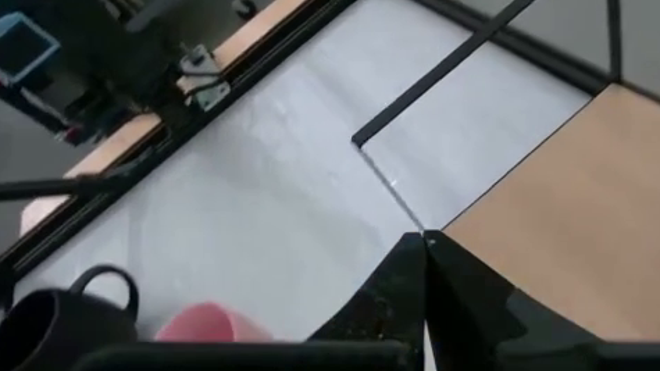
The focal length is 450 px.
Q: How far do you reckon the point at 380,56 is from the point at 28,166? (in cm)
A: Roughly 311.0 cm.
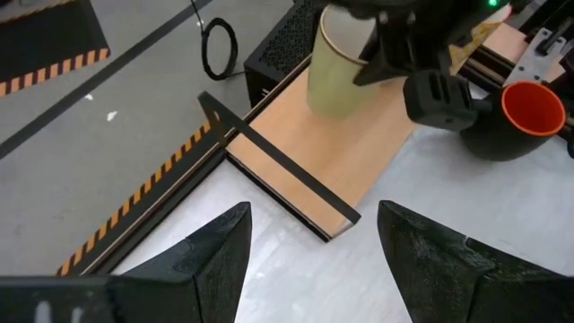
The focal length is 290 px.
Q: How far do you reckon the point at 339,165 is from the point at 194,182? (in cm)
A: Roughly 21.8 cm.
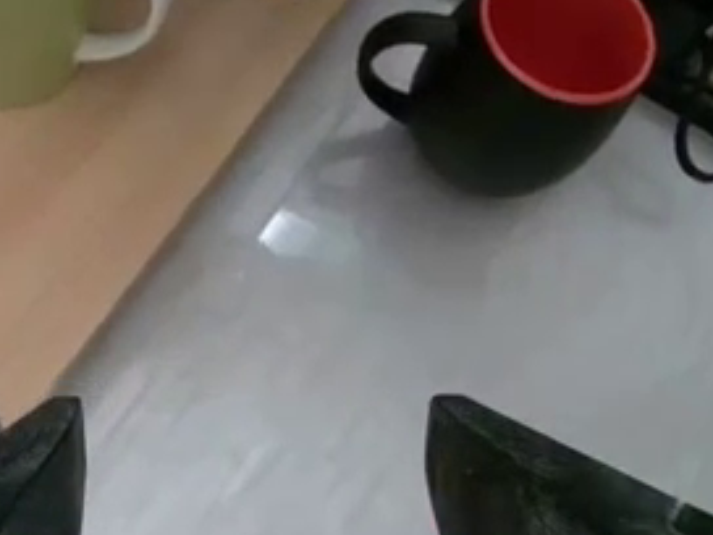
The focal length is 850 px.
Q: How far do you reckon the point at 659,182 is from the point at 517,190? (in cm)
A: Roughly 11.8 cm.
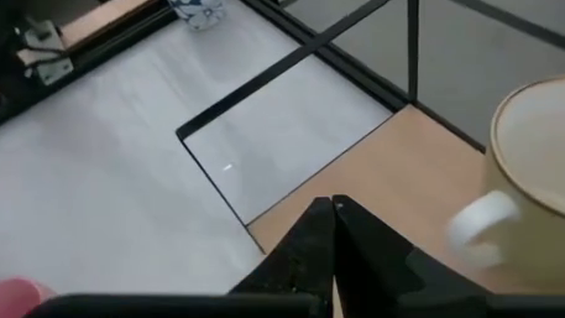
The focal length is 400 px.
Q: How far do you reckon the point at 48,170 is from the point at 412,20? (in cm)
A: Roughly 48.3 cm.
